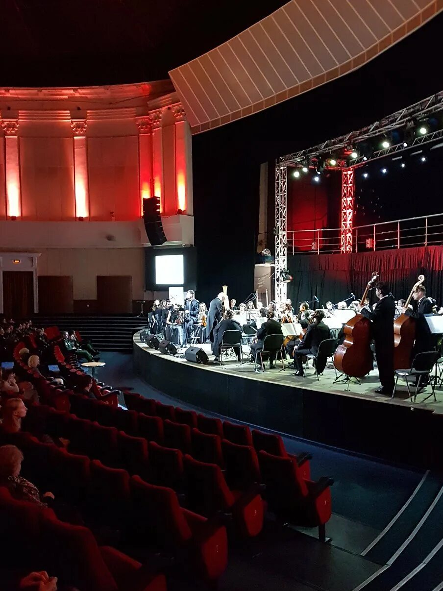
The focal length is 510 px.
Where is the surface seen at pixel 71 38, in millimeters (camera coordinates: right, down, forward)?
(-5074, -8687, 17113)

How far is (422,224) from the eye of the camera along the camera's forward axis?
56.4 ft

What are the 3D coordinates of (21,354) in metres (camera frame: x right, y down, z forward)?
(-3.33, 0.97, 8.36)

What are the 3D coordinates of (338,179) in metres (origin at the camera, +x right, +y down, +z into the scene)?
(4.90, -4.86, 21.29)

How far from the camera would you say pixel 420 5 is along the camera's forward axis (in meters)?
9.21

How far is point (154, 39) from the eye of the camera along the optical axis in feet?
55.7

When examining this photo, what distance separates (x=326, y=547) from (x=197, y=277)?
14.6m

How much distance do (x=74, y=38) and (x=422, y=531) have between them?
59.0 ft

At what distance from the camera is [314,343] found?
8.59 m

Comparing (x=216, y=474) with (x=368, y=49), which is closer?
(x=216, y=474)

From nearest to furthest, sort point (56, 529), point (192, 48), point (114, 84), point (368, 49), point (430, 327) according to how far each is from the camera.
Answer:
point (56, 529) < point (430, 327) < point (368, 49) < point (192, 48) < point (114, 84)

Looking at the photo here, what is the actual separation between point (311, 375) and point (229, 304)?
5.96 meters

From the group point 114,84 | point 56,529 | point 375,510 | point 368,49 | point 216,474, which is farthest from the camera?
point 114,84

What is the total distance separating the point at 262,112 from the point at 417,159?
5.32 m

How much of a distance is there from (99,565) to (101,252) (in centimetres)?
1926

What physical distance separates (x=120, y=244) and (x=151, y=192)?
8.18ft

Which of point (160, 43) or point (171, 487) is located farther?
point (160, 43)

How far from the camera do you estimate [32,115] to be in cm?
2011

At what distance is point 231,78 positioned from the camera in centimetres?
1548

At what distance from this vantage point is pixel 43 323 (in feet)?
60.8

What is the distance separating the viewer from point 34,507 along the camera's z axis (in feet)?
8.39

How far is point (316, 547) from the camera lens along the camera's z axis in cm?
386

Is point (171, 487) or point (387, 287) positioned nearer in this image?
point (171, 487)
